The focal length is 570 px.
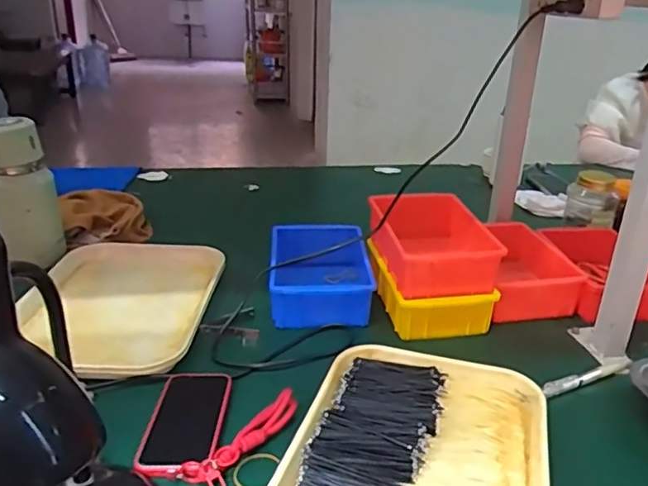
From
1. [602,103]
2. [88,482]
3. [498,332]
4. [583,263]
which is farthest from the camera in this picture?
[602,103]

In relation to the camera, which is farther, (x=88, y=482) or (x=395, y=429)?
(x=395, y=429)

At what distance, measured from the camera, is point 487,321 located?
28.56 inches

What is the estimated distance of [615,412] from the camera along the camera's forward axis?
0.607 metres

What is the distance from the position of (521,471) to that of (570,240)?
1.565 feet

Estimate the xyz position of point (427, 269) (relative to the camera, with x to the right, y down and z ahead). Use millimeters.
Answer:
(126, 32, 689)

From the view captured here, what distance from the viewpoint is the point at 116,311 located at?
72.7 cm

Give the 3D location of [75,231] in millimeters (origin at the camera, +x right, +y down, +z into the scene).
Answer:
(-387, -19, 923)

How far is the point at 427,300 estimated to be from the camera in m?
0.699

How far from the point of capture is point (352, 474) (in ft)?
1.679

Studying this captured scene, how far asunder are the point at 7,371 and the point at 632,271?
0.617 metres

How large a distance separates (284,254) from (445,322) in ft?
0.928

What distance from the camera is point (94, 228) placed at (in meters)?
0.947

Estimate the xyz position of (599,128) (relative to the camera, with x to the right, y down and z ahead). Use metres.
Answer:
(0.738, -0.307, 1.490)

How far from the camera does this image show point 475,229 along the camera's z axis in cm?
76.8

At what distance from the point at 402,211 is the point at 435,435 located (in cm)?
37.6

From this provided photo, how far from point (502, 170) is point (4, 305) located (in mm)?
804

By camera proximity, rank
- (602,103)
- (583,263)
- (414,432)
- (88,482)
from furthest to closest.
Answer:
(602,103)
(583,263)
(414,432)
(88,482)

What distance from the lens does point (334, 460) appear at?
1.707 feet

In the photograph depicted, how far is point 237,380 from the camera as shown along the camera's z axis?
2.111ft

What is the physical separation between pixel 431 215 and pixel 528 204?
0.376 meters

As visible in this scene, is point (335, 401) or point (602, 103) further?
point (602, 103)

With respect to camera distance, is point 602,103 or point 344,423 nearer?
point 344,423
